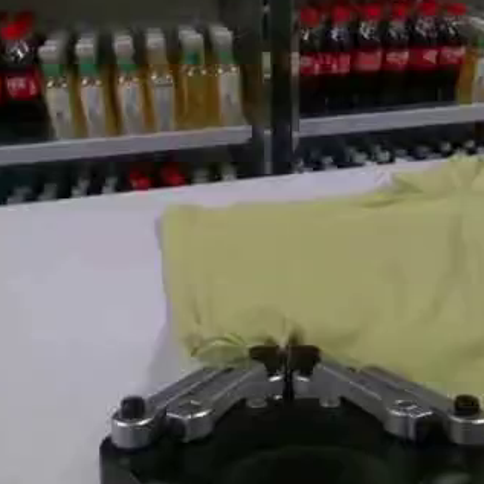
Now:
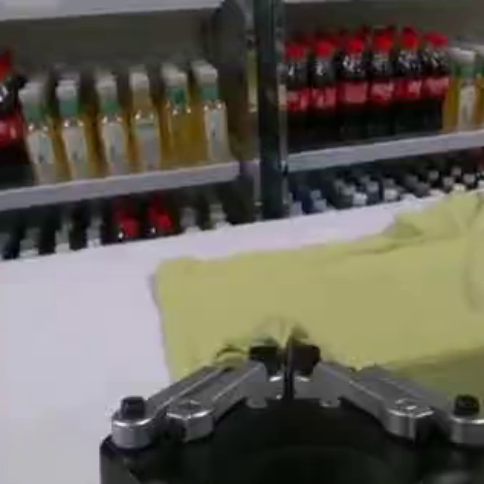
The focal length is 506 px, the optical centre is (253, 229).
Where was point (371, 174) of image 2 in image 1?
[383, 144]
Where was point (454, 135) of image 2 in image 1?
[468, 106]
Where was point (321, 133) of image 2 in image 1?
[333, 99]
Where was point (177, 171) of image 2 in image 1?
[191, 133]
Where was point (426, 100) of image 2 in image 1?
[441, 69]
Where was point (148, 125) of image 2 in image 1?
[164, 86]
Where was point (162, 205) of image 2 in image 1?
[175, 165]
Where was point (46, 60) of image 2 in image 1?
[68, 19]
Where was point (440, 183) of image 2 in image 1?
[451, 154]
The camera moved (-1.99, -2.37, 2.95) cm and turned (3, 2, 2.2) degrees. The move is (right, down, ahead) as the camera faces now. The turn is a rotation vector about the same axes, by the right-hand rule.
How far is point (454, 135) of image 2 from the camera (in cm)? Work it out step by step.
Same point in image 1: (468, 106)
Lens distortion: small
Corrected for the turn = (468, 106) rotated by (-3, -2, -2.2) degrees = (441, 128)
Shift in x = 441 - 454 = -13 px
Pixels from centre = 441 - 253 = 188 px
Depth = (focal length * move right - pixels from centre * move ahead) / shift = (506 * (-1.99) - 188 * 2.95) / (-13) = (-1006.94 - 554.6) / (-13) = -1561.54 / (-13) = 120.1 cm
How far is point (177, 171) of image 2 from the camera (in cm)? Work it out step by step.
Same point in image 1: (191, 133)
Lens distortion: small
Corrected for the turn = (191, 133) rotated by (-3, -2, -2.2) degrees = (170, 163)
Shift in y = 163 - 171 = -8 px, too small to triangulate
Depth ~ 106.8 cm
